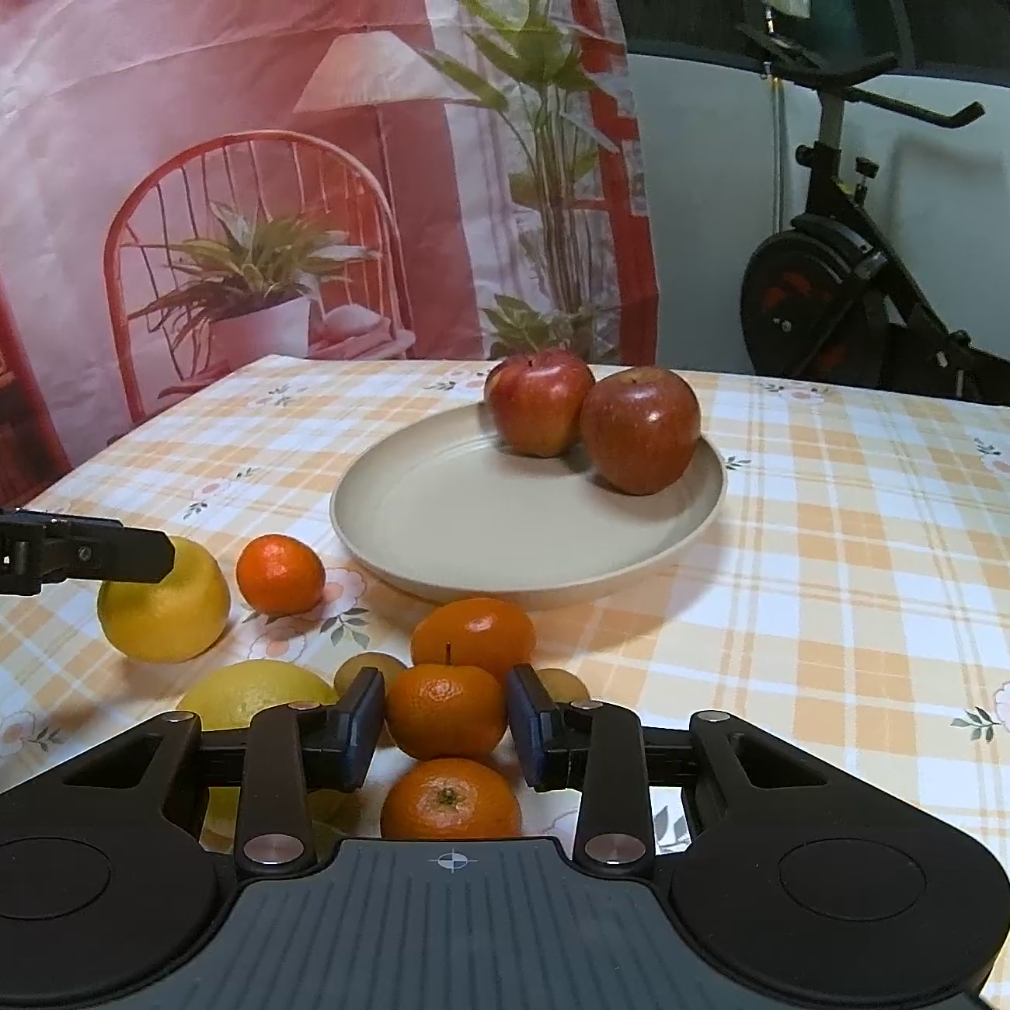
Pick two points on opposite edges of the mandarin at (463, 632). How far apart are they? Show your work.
Real size: about 4.0 cm
Edge pixels: (418, 624), (534, 646)
Apparent size = sqrt((534 - 418)^2 + (646 - 624)^2) = 118 px
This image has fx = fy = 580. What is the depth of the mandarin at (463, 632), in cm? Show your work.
Distance = focal length * real size / apparent size = 580 * 4.0 / 118 = 19.7 cm
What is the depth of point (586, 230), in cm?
85.7
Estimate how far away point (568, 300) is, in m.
0.905
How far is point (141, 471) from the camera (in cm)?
44.7
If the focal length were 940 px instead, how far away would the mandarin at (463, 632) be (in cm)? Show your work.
Distance = focal length * real size / apparent size = 940 * 4.0 / 118 = 31.9 cm
